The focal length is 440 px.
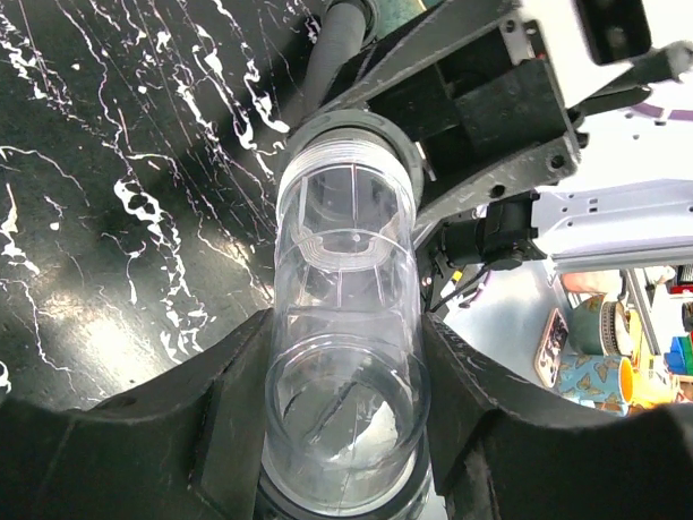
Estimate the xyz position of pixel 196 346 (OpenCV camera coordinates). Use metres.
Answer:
(-0.130, 0.074, 0.382)

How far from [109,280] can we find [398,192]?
271 millimetres

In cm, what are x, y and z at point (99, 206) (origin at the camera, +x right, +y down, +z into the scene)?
(-19.1, -4.1, 34.1)

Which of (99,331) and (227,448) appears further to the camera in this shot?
(99,331)

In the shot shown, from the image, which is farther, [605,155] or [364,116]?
[605,155]

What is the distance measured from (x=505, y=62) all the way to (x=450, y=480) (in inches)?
8.49

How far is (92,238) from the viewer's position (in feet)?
1.099

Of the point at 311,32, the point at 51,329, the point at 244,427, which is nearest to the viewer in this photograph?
the point at 244,427

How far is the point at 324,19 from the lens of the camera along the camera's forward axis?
0.509 meters

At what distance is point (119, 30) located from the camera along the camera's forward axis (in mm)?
365

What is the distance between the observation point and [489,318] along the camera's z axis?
0.712 meters

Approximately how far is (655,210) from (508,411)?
47.7cm

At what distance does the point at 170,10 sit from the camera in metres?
0.397

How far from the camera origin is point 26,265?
30.5cm

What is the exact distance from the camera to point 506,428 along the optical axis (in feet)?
0.199

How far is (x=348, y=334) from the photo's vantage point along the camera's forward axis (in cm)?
11.4

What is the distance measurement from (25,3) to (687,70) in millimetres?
417

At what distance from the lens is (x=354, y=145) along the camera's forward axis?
170 mm

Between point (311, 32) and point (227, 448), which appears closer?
point (227, 448)

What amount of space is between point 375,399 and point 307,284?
3.8 centimetres

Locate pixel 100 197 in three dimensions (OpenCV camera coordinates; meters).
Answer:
(-0.191, -0.048, 0.342)

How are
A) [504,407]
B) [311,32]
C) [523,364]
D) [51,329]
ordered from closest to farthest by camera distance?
[504,407] → [51,329] → [311,32] → [523,364]

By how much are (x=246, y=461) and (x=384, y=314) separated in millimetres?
50
